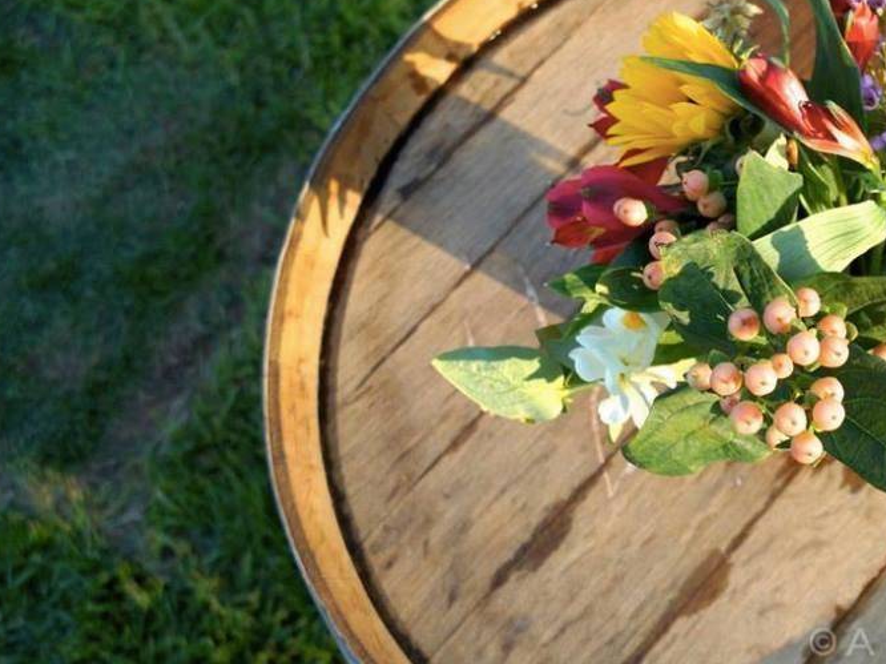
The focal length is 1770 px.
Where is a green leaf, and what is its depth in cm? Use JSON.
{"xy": [828, 43], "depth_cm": 71.8}
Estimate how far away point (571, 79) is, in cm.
95.0
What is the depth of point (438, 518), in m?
0.883
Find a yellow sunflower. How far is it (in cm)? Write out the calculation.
Position in the image: (669, 93)
Edge pixels: (635, 164), (701, 24)
Size in the image = √((701 − 635)² + (164 − 24)²) = 155 px
Actual size ≈ 6.1 cm
Depth = focal length × actual size ÷ size in the image = 1770 × 6.1 ÷ 155 = 69.7 cm
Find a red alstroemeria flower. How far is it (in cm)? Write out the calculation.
Position in the image: (804, 112)
Edge pixels: (742, 67), (876, 165)
Size in the image = √((876 − 742)² + (165 − 67)²) = 166 px
Actual size ≈ 6.3 cm
Depth = focal length × actual size ÷ size in the image = 1770 × 6.3 ÷ 166 = 67.2 cm
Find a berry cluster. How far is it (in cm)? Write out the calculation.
Position in the image: (780, 370)
Edge pixels: (772, 447), (798, 290)
Size in the image = √((798 − 772)² + (447 − 290)²) = 159 px
Actual size ≈ 5.9 cm
Depth = focal length × actual size ÷ size in the image = 1770 × 5.9 ÷ 159 = 65.7 cm
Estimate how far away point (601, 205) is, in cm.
70.0
